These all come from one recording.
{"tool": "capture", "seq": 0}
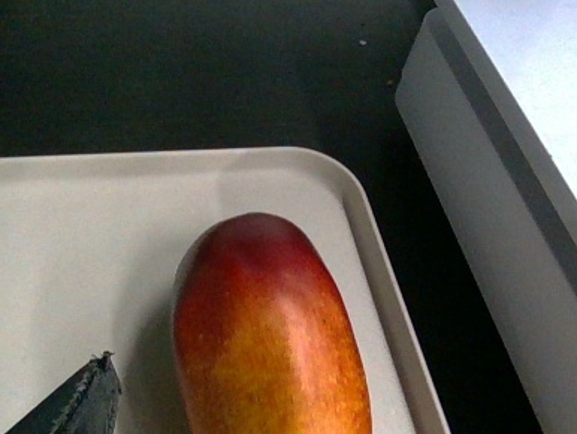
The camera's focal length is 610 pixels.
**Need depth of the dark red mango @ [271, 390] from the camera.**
approx. 16.9 centimetres

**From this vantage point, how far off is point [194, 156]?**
approx. 28.7 centimetres

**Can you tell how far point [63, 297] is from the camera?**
approx. 24.1 centimetres

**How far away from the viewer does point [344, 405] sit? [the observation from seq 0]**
approx. 17.2 centimetres

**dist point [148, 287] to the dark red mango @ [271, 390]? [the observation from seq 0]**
approx. 9.7 centimetres

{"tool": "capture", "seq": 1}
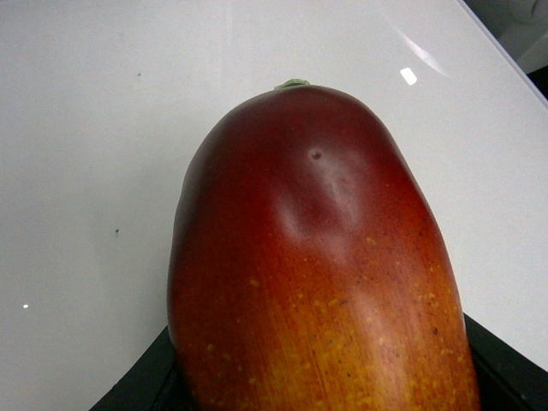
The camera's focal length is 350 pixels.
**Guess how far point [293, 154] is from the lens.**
approx. 6.8 centimetres

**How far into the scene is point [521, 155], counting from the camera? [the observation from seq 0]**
approx. 21.9 centimetres

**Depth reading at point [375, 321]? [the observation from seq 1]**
approx. 6.0 centimetres

